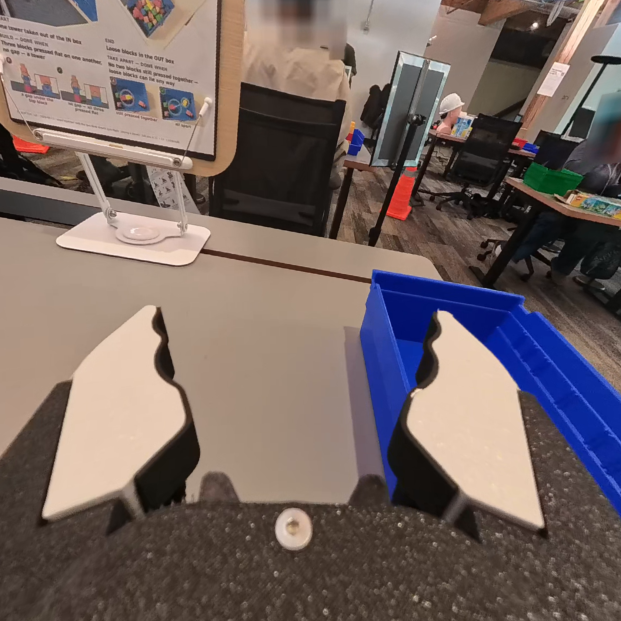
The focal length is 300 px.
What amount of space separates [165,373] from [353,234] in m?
2.774

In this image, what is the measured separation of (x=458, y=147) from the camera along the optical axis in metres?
3.932

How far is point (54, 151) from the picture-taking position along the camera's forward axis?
311.8 centimetres

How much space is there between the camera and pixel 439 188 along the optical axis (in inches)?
192.76

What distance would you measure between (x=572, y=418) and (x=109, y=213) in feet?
2.447

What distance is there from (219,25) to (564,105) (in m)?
7.231

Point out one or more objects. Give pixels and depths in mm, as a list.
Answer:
- white stand (133,237): 522 mm
- bare grey table (267,352): 381 mm

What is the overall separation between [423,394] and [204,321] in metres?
0.369

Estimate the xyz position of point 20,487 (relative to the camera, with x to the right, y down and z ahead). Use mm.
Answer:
(-56, 34, 53)

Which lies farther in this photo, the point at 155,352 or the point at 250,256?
the point at 250,256

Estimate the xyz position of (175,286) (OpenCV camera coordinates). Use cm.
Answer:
(-21.1, -3.7, 45.4)

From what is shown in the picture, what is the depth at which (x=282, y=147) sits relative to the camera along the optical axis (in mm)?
1141

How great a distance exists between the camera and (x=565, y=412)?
32.7cm

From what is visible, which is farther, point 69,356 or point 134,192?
point 134,192

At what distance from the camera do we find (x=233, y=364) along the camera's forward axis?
1.164 feet

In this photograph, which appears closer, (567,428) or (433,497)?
(433,497)

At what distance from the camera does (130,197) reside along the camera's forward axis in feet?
8.174

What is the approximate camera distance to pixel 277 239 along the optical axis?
2.166 ft
